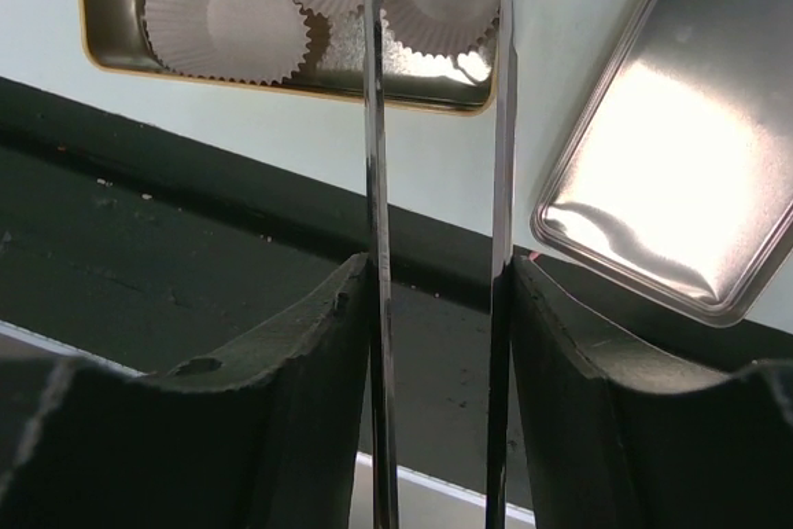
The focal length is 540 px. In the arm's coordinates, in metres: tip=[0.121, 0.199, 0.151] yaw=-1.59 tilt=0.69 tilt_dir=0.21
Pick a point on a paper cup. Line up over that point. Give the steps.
Paper cup: pixel (427, 11)
Going straight down, the gripper lands at: (492, 182)
Gap right in the picture ~ -0.028 m
Gap up in the picture ~ 0.082 m
Picture right, in the arm's axes = (cos(yaw), sin(yaw)) = (cos(-1.59), sin(-1.59)) = (-0.019, -1.000)
Picture up, in the arm's axes = (-sin(yaw), cos(yaw)) = (1.000, -0.019)
Move = gap right * picture right + gap up * picture up = -0.028 * (-0.019, -1.000) + 0.082 * (1.000, -0.019) = (0.083, 0.026) m
Goal = tip + move = (0.121, 0.199) + (0.083, 0.026) = (0.204, 0.225) m
Length of the move = sqrt(0.083**2 + 0.026**2) = 0.087 m
Already lined up (within 0.02 m)? 0.087 >= 0.02, so no
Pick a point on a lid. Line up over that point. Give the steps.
Lid: pixel (700, 162)
Going straight down, the gripper lands at: (492, 182)
Gap right in the picture ~ 0.101 m
Gap up in the picture ~ 0.012 m
Picture right, in the arm's axes = (cos(yaw), sin(yaw)) = (cos(-1.59), sin(-1.59)) = (-0.019, -1.000)
Picture up, in the arm's axes = (-sin(yaw), cos(yaw)) = (1.000, -0.019)
Move = gap right * picture right + gap up * picture up = 0.101 * (-0.019, -1.000) + 0.012 * (1.000, -0.019) = (0.010, -0.101) m
Goal = tip + move = (0.121, 0.199) + (0.010, -0.101) = (0.131, 0.098) m
Length of the move = sqrt(0.010**2 + (-0.101)**2) = 0.101 m
Already lined up (within 0.02 m)? 0.101 >= 0.02, so no
